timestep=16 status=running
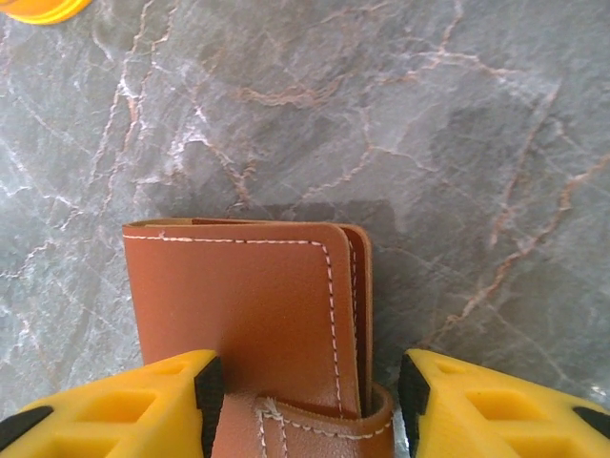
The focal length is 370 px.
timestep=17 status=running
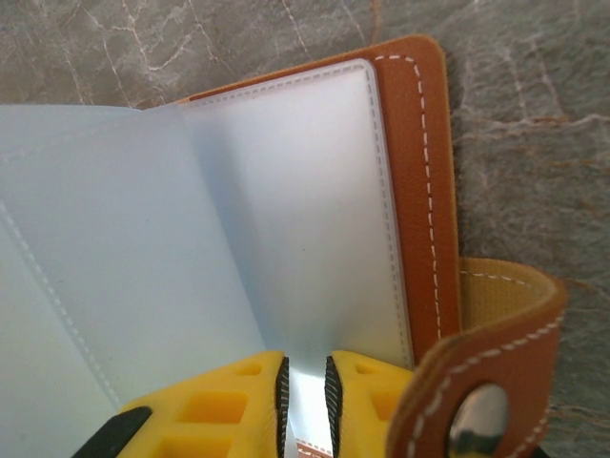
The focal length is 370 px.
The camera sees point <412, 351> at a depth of 8.6 centimetres.
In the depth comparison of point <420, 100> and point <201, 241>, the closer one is point <420, 100>.
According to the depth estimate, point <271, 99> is 8.3 centimetres from the camera.
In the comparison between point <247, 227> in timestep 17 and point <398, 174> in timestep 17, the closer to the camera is point <398, 174> in timestep 17.
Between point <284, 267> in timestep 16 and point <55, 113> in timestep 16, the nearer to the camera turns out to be point <284, 267> in timestep 16.
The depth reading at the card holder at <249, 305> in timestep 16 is 8.6 centimetres.
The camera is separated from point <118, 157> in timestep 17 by 8.6 centimetres.
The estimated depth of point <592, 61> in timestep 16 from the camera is 7.1 centimetres.
